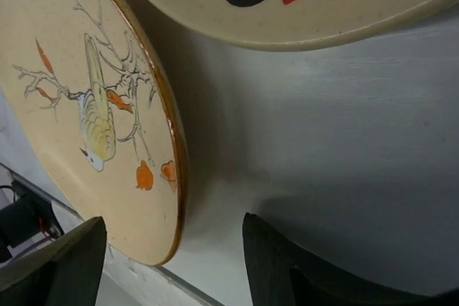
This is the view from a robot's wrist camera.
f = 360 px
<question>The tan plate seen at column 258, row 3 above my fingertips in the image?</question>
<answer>yes</answer>
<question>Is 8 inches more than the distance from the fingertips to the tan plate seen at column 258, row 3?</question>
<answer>yes</answer>
